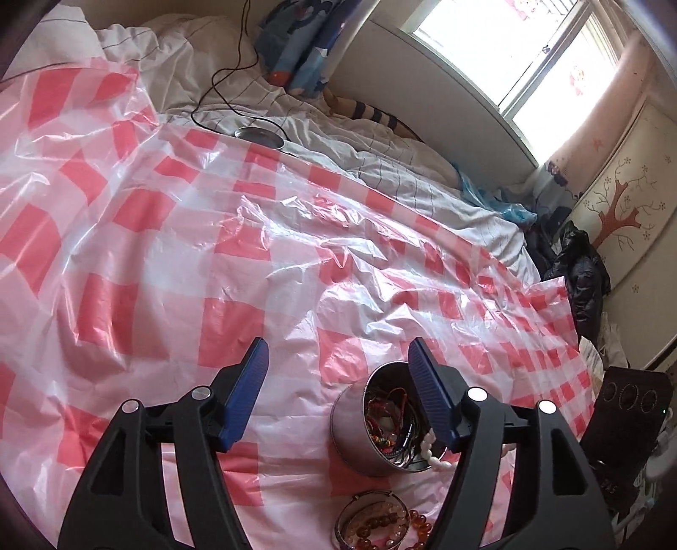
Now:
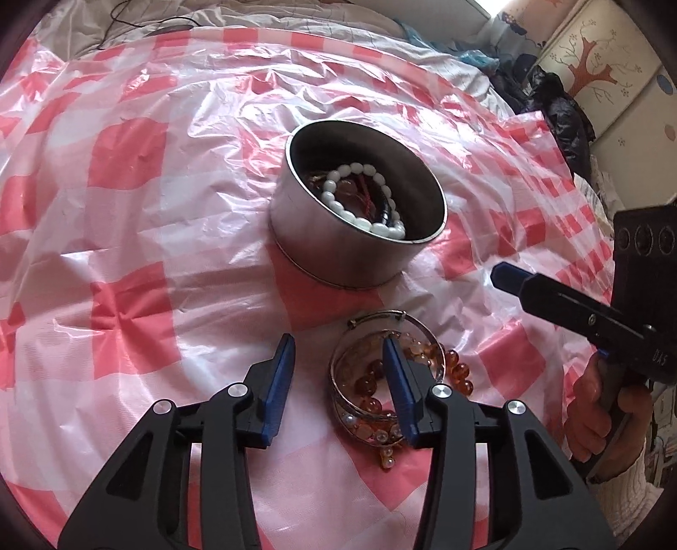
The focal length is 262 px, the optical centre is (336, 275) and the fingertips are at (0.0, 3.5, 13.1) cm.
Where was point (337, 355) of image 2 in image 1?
[345, 515]
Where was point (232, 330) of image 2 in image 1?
[296, 493]
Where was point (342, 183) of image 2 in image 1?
[385, 405]
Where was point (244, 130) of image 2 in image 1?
[322, 330]
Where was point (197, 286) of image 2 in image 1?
[278, 464]
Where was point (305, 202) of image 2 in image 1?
[358, 427]
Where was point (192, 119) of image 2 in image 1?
[285, 317]
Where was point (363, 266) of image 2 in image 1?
[383, 470]
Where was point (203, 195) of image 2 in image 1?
[289, 398]
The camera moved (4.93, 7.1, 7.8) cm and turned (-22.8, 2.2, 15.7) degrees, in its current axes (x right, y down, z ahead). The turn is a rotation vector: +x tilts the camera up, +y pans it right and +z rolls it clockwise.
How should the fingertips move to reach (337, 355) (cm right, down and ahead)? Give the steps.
In image 1: (345, 515)
Lens distortion: too large to triangulate
Depth: about 12.8 cm
Right of the camera = (x - centre x) * depth / focal length = (337 - 336) * 12.8 / 262 = 0.0 cm
Down from the camera = (y - centre y) * depth / focal length = (355 - 275) * 12.8 / 262 = 3.9 cm
From the fingertips = (right, down, depth) - fingertips = (0.0, 3.9, 12.8) - (0.0, 3.5, 13.1) = (0.0, 0.4, -0.3) cm
If I closed now, would that point be between the fingertips? yes
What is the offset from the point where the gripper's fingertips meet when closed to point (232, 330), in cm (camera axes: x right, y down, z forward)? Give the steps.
In image 1: (296, 493)
Lens distortion: too large to triangulate
Depth: about 11.4 cm
Right of the camera: about -4.9 cm
Down from the camera: about 2.6 cm
From the fingertips = (right, down, depth) - fingertips = (-4.9, 2.6, 11.4) - (0.0, 3.5, 13.1) = (-4.9, -0.9, -1.7) cm
If I closed now, would that point be between the fingertips? maybe
